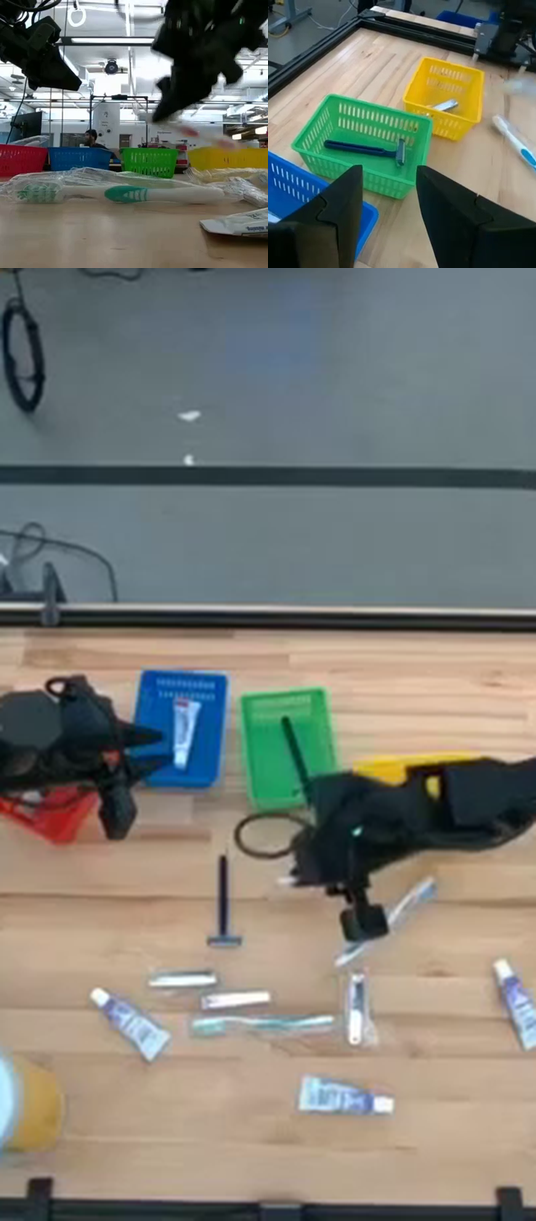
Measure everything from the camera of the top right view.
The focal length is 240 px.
How far would the fingers have to move in a straight line to touch the razor at column 365, row 149? Answer in mm. Roughly is fine. About 230 mm
